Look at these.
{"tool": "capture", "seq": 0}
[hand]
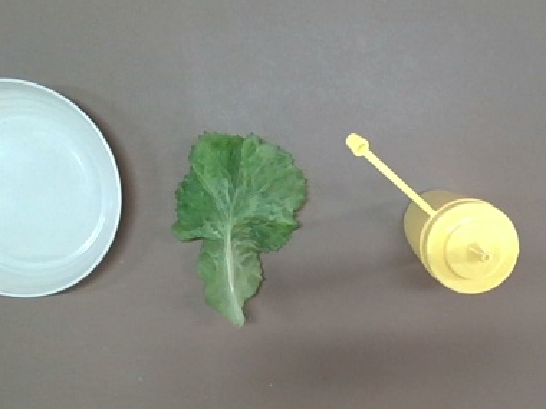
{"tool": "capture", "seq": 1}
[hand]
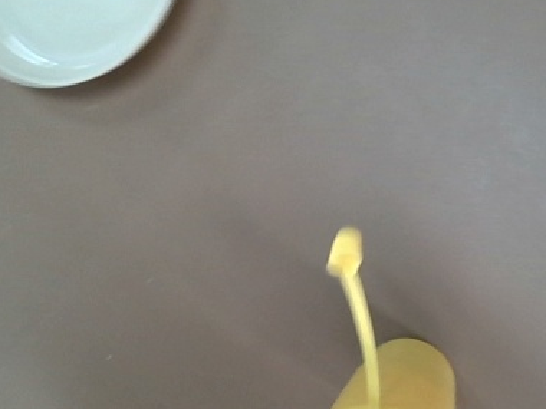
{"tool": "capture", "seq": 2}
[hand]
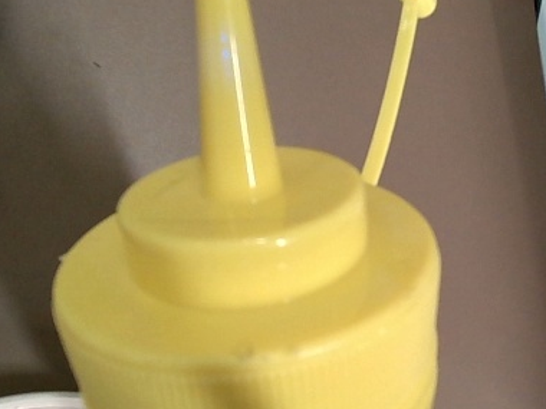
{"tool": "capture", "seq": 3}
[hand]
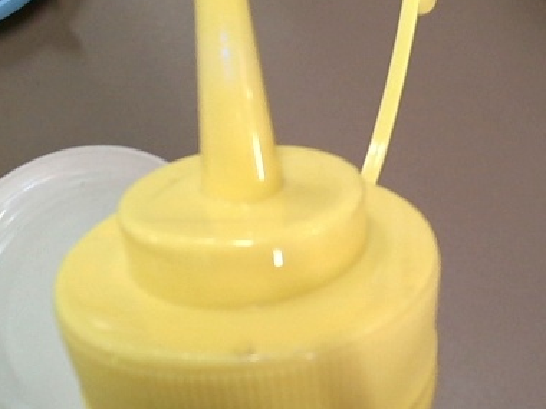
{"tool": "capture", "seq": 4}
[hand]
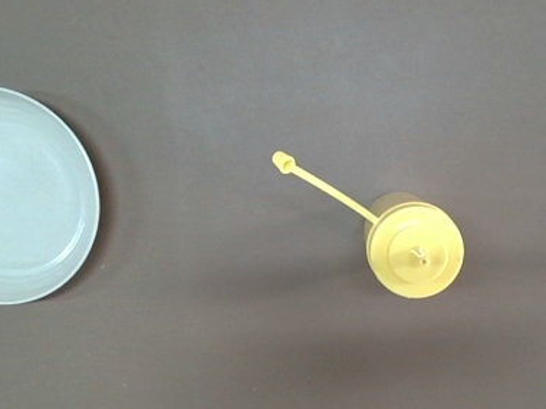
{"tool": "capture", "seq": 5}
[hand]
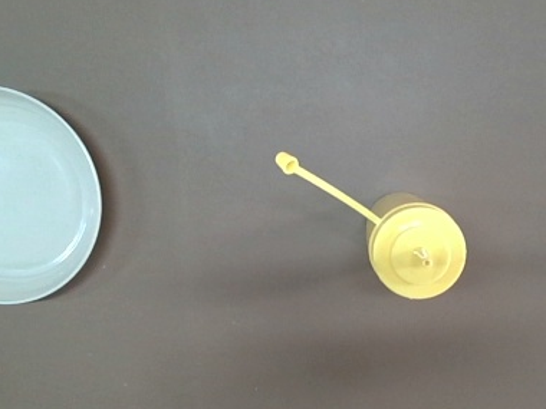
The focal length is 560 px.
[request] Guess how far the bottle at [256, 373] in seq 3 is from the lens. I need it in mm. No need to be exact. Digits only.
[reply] 64
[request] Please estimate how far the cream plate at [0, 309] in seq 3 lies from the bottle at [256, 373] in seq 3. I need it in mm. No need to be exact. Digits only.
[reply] 367
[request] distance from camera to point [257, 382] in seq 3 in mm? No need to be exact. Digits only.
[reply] 64
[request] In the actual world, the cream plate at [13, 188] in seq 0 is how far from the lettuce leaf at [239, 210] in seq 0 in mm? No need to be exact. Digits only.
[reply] 219
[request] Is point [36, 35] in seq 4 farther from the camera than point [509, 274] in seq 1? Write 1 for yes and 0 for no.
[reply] 1
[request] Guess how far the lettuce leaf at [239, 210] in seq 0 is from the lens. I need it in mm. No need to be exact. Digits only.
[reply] 518
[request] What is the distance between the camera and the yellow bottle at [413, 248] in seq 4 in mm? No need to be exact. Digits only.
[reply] 347
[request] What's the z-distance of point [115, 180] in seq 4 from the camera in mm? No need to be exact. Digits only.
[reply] 547
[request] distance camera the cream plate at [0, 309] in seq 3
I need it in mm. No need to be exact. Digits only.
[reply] 382
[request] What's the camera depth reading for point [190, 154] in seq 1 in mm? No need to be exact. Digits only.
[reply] 412
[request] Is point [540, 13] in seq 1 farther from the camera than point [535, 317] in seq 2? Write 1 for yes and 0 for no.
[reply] 0
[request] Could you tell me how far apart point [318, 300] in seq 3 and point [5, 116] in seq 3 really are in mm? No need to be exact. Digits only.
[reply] 434
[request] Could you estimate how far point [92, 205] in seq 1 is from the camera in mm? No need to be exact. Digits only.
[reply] 438
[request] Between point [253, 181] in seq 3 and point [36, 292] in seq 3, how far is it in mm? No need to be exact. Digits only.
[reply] 347
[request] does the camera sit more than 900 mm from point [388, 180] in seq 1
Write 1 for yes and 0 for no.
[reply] 0
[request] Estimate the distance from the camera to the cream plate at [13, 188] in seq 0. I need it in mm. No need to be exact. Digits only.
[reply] 562
